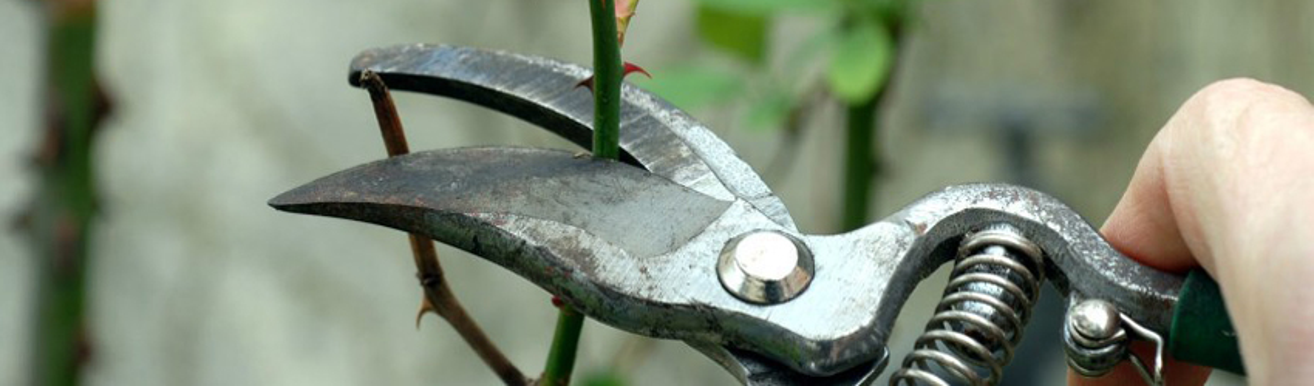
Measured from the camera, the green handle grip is 317mm away.
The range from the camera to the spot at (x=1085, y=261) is 320mm.
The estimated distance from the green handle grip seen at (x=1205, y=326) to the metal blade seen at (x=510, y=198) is 93mm.
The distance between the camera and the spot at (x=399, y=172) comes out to 320mm.
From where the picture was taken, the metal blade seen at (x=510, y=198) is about 320mm away.
